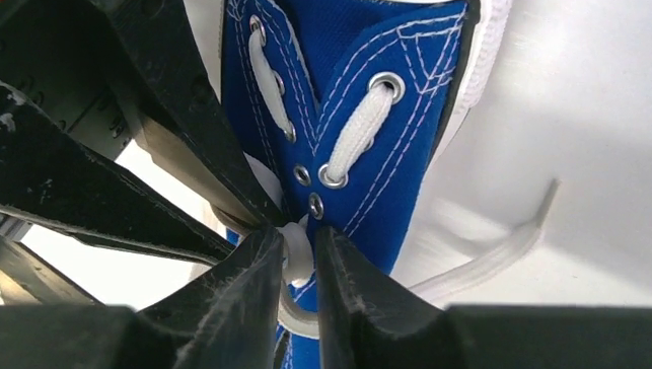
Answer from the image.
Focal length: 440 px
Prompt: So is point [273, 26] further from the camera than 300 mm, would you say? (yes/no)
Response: no

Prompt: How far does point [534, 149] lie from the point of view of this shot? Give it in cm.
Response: ~14.6 cm

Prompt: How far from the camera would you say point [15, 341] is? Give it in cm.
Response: ~3.1 cm

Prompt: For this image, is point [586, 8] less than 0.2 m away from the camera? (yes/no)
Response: yes

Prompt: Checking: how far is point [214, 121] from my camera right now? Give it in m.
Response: ~0.129 m

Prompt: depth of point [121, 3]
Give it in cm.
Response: ~8.7 cm

